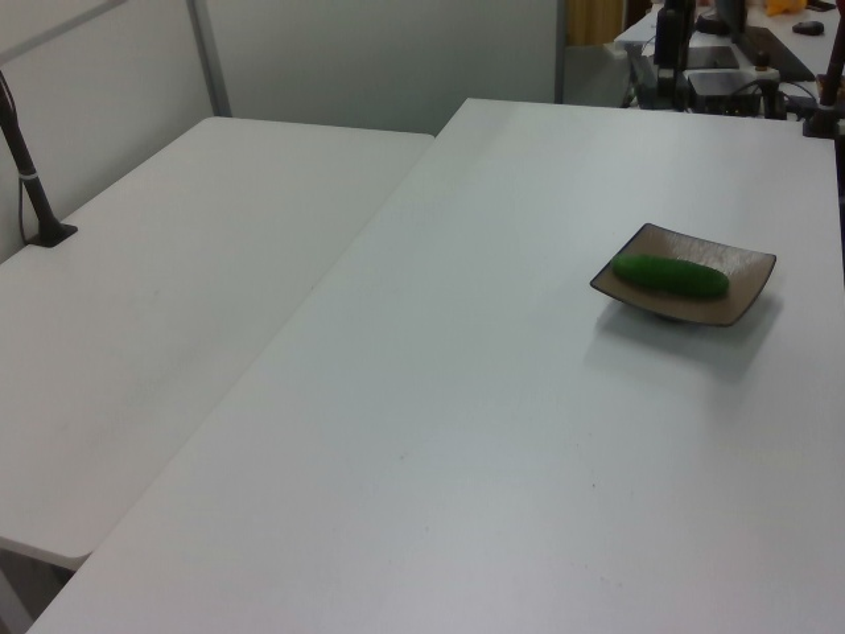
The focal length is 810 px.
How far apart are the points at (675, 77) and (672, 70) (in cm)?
1.2
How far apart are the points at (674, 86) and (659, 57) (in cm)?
4.6
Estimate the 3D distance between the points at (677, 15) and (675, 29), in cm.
1.5
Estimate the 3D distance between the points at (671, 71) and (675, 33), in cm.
5.0
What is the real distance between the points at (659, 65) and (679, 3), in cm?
7.0
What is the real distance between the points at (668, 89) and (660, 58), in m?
0.04
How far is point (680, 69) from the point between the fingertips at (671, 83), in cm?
4.4
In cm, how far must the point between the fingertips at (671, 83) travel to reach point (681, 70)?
4.4
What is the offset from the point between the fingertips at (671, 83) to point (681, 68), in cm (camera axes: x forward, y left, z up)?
2.7, -2.2, 2.8
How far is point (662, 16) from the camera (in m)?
0.90
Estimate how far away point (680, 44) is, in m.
0.93
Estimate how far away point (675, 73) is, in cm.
94.8
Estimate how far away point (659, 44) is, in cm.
91.5
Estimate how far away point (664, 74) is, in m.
0.95
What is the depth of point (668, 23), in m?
0.90
